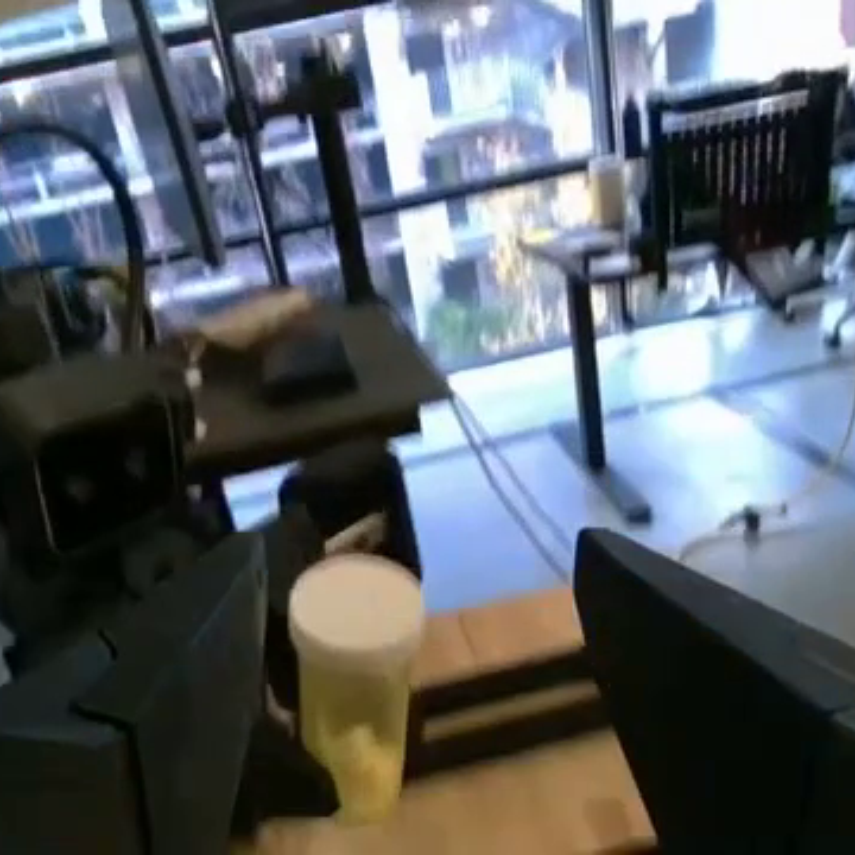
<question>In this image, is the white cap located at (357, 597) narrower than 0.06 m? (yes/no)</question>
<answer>Yes</answer>
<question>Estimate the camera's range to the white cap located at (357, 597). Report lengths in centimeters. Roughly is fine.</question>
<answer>It's roughly 15 cm from the lens.</answer>
